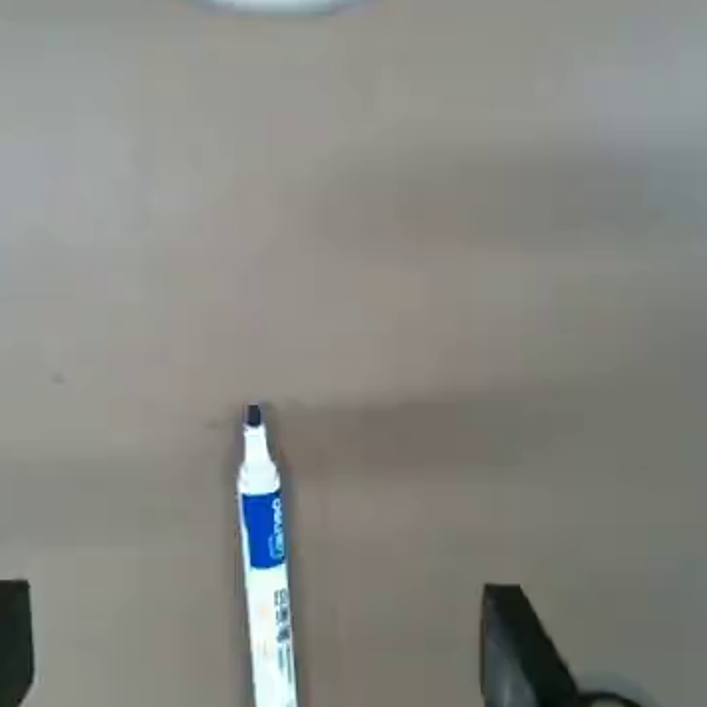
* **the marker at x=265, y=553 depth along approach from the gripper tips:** 11.3 cm
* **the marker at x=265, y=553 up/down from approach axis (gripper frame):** down by 3.8 cm
